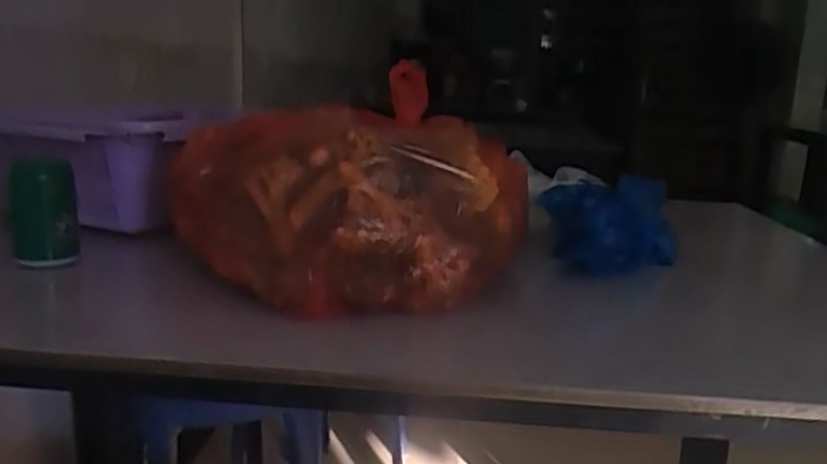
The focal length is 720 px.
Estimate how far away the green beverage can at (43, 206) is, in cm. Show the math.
Edge pixels: (39, 158), (46, 267)
Real span ≈ 8.9 cm
Span in pixels = √((46 − 39)² + (267 − 158)²) = 109 px
Depth = focal length × real span ÷ span in pixels = 720 × 8.9 ÷ 109 = 58.8 cm
